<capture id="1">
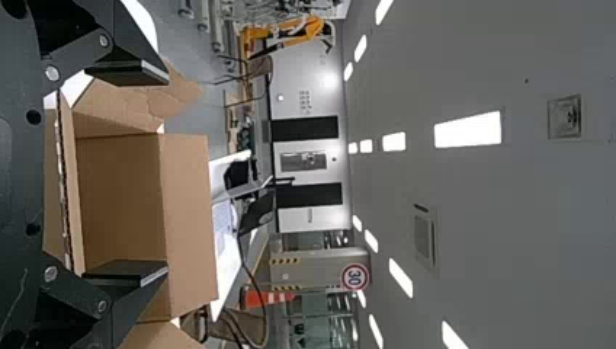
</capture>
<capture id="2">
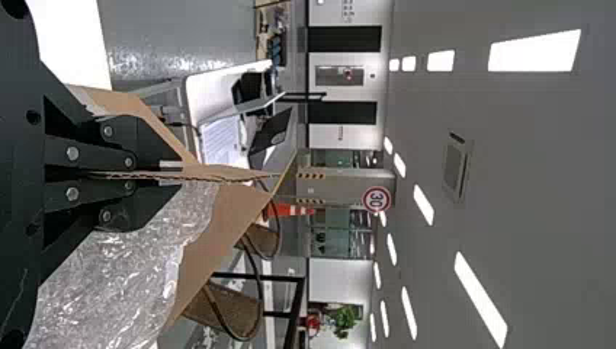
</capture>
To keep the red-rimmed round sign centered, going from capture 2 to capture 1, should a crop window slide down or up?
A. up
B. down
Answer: B. down
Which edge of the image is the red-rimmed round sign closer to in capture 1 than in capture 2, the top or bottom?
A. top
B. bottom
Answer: B. bottom
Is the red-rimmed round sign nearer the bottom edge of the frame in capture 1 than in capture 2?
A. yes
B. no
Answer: A. yes
